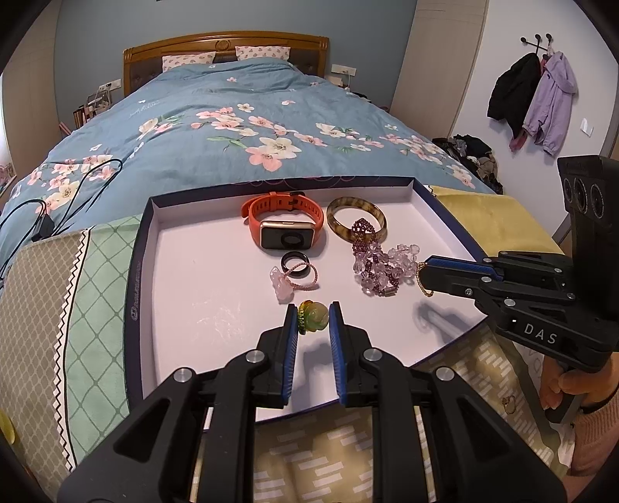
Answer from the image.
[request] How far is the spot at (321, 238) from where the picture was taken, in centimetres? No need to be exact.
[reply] about 21 centimetres
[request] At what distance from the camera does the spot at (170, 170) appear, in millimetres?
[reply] about 349 millimetres
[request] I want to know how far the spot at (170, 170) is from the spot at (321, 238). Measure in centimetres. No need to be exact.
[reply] about 32 centimetres
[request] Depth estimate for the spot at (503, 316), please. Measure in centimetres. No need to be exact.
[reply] about 9 centimetres
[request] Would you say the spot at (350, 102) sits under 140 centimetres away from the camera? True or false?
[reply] true
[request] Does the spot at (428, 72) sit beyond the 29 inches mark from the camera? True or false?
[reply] true
